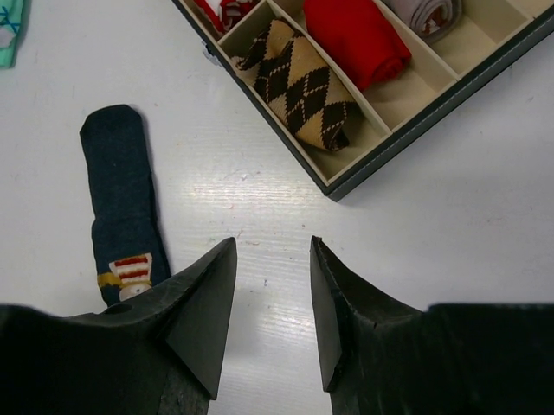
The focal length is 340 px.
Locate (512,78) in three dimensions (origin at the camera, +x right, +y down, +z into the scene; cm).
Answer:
(18.2, -10.1, 26.7)

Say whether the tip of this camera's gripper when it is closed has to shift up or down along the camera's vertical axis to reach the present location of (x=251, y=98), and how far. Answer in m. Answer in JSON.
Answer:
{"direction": "up", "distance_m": 0.107}

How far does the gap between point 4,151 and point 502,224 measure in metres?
0.567

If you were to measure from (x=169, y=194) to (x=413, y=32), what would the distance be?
26.5 cm

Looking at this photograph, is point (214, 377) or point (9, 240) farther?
point (9, 240)

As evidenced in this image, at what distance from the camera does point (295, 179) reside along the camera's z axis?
0.313 meters

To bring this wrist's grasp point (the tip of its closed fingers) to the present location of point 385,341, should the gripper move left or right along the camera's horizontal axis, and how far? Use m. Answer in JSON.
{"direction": "right", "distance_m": 0.019}

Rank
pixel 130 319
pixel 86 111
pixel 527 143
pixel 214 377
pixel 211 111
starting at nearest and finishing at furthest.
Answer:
pixel 130 319 < pixel 214 377 < pixel 527 143 < pixel 211 111 < pixel 86 111

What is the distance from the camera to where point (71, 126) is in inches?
16.00

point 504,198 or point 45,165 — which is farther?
point 45,165

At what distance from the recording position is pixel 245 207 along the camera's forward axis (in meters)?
0.326

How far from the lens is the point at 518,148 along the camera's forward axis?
261mm

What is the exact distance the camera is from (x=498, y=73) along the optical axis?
268 millimetres

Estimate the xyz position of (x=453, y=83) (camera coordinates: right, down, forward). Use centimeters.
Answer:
(11.8, -8.6, 23.6)

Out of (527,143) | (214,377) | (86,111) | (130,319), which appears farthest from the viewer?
(86,111)

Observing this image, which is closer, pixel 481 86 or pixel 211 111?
pixel 481 86

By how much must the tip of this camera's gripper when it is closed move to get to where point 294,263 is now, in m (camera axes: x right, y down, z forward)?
(0.015, 0.033, 0.156)

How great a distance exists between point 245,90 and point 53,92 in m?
0.296

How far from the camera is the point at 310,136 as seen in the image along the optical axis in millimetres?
267

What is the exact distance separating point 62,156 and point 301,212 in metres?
0.306

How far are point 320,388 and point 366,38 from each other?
11.23 inches

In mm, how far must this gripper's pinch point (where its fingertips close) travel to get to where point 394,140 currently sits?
145

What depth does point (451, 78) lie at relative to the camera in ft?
0.785

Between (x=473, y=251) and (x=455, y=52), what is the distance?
162 millimetres

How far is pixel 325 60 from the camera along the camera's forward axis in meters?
0.271

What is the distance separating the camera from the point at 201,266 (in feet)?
0.361

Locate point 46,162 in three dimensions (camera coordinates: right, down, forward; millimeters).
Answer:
(-292, -53, 413)
